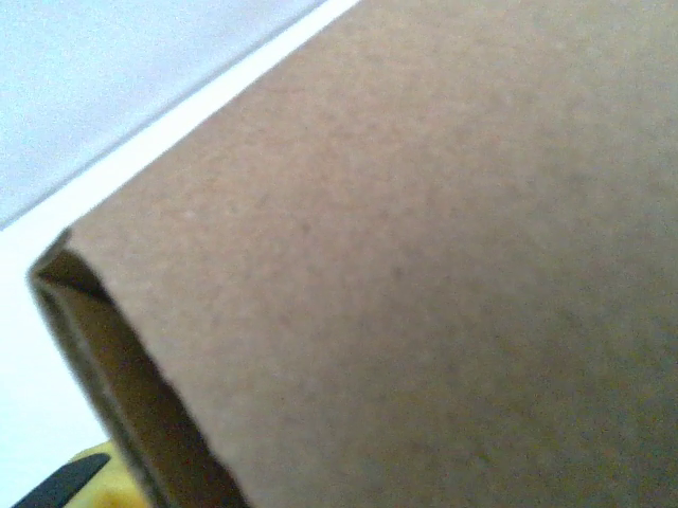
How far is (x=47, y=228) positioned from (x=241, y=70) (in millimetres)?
197

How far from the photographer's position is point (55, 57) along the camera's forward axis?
30.6 cm

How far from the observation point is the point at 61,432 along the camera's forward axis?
21.9 centimetres

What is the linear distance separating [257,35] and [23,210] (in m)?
0.253

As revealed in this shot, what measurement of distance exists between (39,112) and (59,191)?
0.200 feet

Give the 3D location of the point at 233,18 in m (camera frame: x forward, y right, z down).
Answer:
(0.364, -0.093, -0.207)

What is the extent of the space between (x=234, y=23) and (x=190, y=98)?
0.272ft

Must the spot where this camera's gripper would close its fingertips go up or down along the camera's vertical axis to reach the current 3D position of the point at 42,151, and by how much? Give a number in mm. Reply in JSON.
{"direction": "up", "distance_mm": 118}

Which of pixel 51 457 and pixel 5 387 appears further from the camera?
pixel 5 387

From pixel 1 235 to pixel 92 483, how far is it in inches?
13.92

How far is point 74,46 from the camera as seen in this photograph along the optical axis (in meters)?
0.309

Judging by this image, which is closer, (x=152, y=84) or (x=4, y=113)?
(x=4, y=113)

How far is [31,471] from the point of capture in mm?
212

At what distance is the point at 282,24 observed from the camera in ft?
1.262

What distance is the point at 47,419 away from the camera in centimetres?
22.5

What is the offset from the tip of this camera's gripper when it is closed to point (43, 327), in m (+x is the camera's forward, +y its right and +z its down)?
(0.167, -0.188, 0.012)

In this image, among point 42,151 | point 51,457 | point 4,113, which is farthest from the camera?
point 42,151

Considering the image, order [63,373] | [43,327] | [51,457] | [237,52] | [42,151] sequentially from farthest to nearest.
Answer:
[237,52] → [42,151] → [43,327] → [63,373] → [51,457]

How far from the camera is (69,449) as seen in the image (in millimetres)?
213

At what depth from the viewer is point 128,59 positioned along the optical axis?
1.099ft

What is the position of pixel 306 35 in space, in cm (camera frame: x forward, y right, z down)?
(35.2, -2.8, -18.5)

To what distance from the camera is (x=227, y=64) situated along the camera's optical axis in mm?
373

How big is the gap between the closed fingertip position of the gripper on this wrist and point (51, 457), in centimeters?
20.4

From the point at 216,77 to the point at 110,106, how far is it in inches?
3.60

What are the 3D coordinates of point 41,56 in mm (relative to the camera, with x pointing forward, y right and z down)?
(301, -217, -144)

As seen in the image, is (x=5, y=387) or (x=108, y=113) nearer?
(x=5, y=387)
